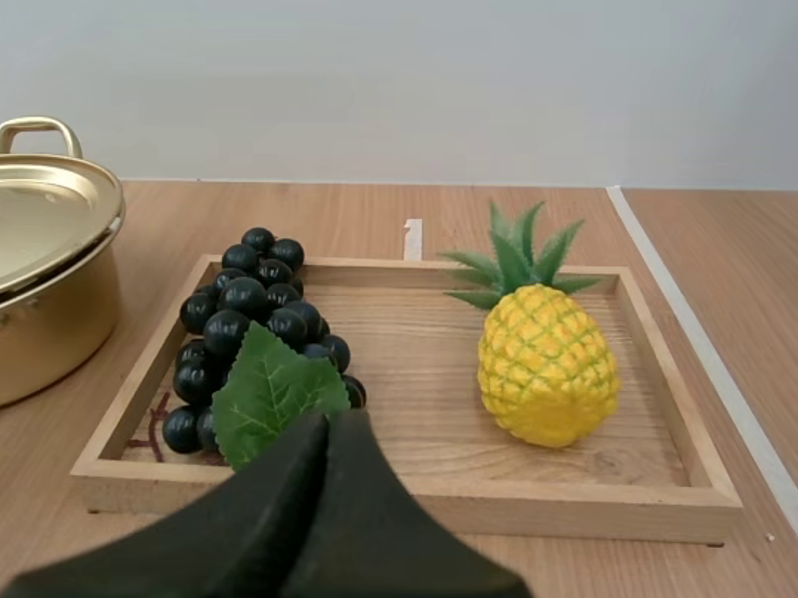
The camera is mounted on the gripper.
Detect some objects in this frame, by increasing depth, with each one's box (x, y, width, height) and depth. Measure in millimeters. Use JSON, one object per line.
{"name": "yellow toy pineapple", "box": [446, 203, 173, 245], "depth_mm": 221}
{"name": "wooden tray", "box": [73, 256, 667, 287], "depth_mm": 246}

